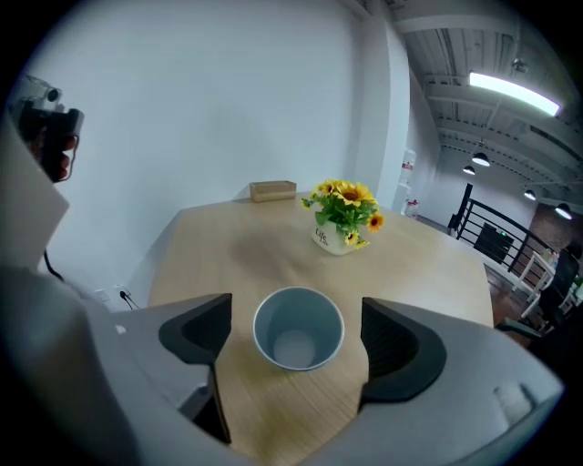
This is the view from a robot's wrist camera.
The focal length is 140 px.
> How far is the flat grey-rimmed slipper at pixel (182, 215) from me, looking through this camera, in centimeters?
Not in the image
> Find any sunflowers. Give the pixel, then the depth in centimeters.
(345, 215), 26.2 centimeters
